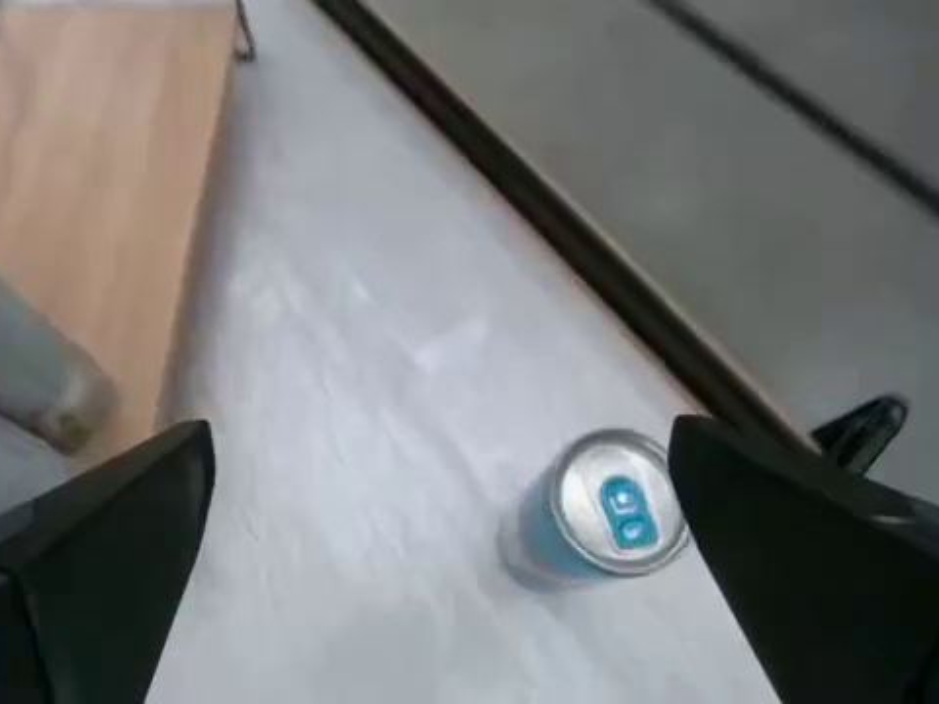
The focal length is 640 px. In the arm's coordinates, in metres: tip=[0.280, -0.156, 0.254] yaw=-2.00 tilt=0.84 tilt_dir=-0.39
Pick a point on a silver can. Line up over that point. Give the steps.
Silver can: at (593, 527)
Spot straight below the gripper: (424, 608)
Gap right in the picture: about 0.059 m
Gap up in the picture: about 0.015 m
Picture right, in the arm's axes = (cos(yaw), sin(yaw)) = (cos(-2.00), sin(-2.00)) = (-0.416, -0.909)
Picture up, in the arm's axes = (-sin(yaw), cos(yaw)) = (0.909, -0.416)
Move = gap right * picture right + gap up * picture up = 0.059 * (-0.416, -0.909) + 0.015 * (0.909, -0.416) = (-0.011, -0.060) m
Target = tip + move = (0.280, -0.156) + (-0.011, -0.060) = (0.269, -0.216) m
Length of the move = sqrt((-0.011)^2 + (-0.060)^2) = 0.061 m
Already lined up (within 0.02 m)? 0.061 >= 0.02, so no
